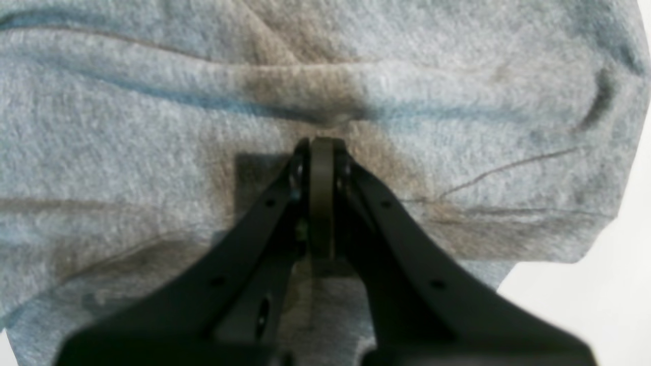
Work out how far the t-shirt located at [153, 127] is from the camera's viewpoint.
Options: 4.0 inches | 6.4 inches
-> 4.0 inches
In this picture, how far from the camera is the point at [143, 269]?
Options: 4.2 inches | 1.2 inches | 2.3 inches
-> 4.2 inches
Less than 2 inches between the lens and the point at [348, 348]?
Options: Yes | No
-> No
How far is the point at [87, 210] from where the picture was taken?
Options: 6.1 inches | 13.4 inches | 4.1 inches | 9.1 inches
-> 4.1 inches
